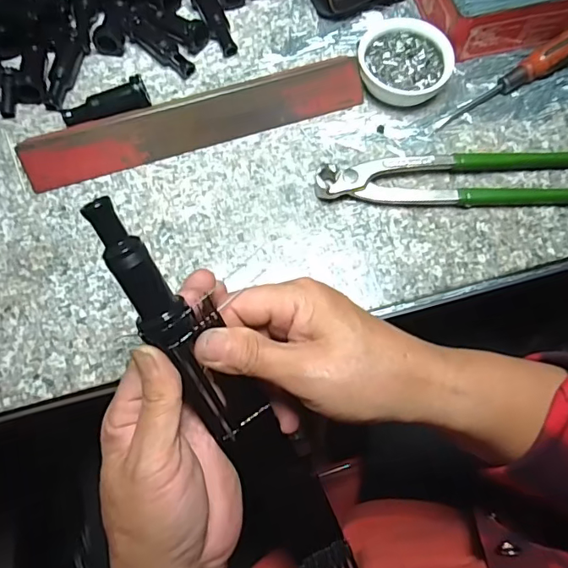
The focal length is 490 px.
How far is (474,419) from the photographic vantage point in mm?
243

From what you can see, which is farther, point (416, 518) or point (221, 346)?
point (416, 518)

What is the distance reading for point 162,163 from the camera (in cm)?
37.2

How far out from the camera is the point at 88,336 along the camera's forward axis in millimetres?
334

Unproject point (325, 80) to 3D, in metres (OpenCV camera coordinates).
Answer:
(0.033, -0.160, 0.374)

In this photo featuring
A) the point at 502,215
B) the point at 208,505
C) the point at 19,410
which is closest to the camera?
the point at 208,505

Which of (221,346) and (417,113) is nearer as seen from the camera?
(221,346)

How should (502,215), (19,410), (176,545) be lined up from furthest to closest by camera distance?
(502,215) > (19,410) > (176,545)

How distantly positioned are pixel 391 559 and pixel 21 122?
16.27 inches

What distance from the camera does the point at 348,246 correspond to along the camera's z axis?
352 millimetres

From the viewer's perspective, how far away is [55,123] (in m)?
0.383

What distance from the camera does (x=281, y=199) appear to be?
363 millimetres

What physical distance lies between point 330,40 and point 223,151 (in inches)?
5.50

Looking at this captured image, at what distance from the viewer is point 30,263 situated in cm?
34.8

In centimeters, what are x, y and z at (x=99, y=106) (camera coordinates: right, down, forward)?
(-14.0, -13.5, 36.6)

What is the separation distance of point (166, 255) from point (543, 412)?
0.251 m

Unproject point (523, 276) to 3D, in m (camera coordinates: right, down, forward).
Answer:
(0.174, -0.006, 0.356)

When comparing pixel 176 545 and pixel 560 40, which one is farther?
pixel 560 40

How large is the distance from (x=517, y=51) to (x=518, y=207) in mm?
147

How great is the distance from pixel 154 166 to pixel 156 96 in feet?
0.211

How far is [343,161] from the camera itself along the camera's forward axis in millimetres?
371

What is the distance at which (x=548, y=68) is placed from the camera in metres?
0.380

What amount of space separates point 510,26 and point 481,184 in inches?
5.28
